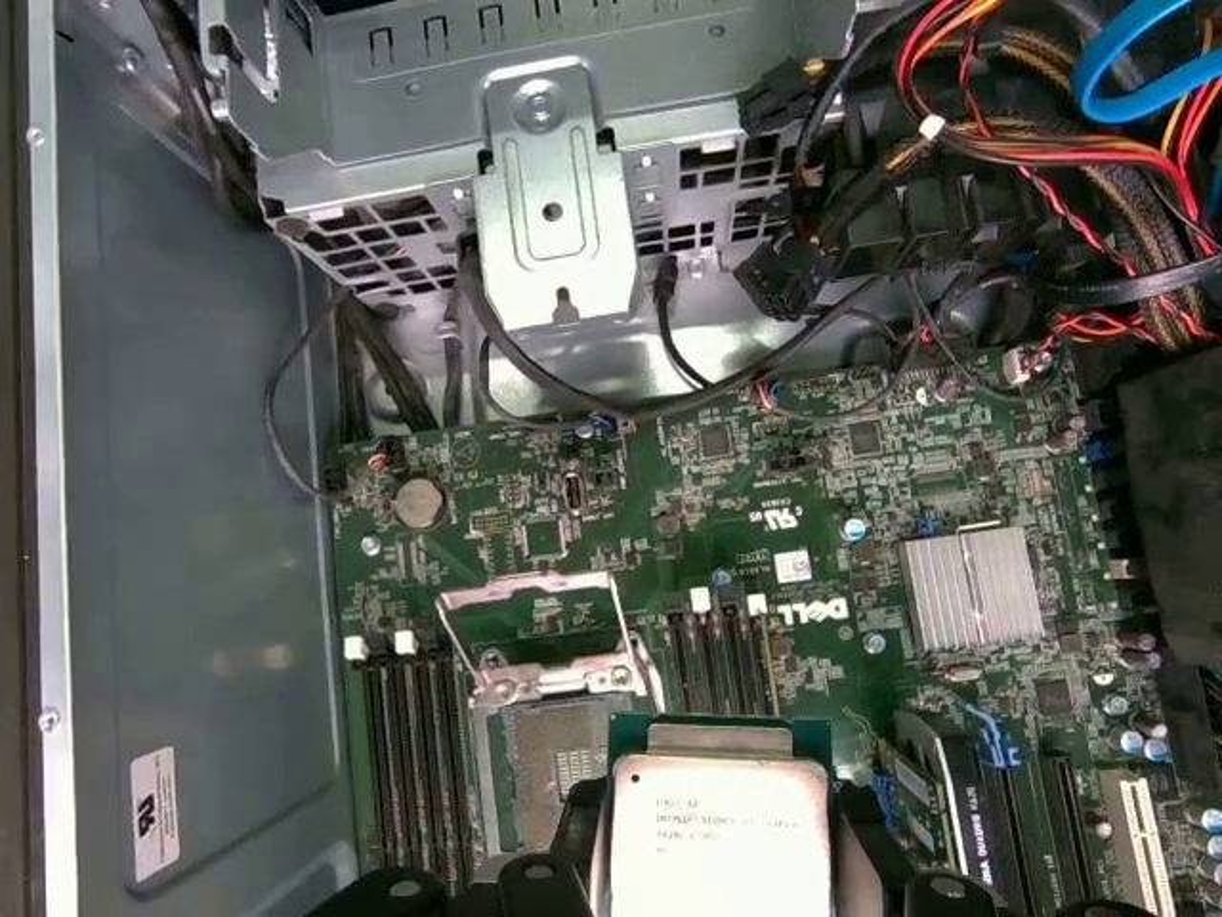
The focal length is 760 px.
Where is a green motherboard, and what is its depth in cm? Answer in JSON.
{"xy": [892, 574], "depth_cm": 29.3}
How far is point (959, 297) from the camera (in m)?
0.289
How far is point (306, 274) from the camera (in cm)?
32.7
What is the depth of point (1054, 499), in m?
0.290
